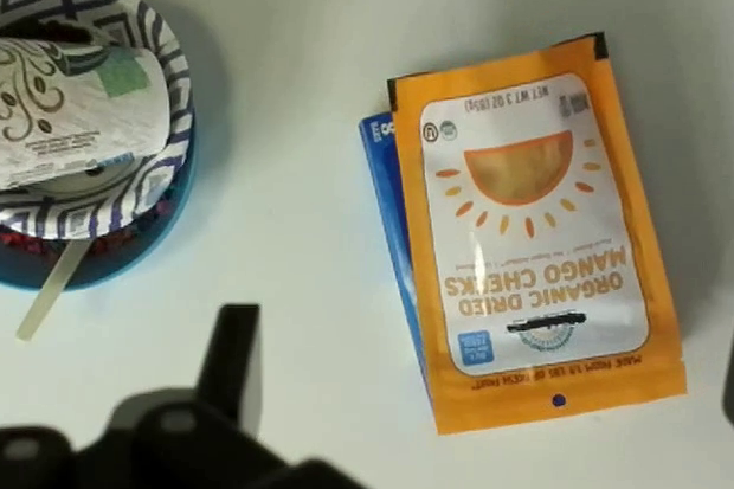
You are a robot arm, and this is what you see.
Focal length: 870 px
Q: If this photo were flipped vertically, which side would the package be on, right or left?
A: right
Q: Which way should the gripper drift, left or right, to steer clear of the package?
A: left
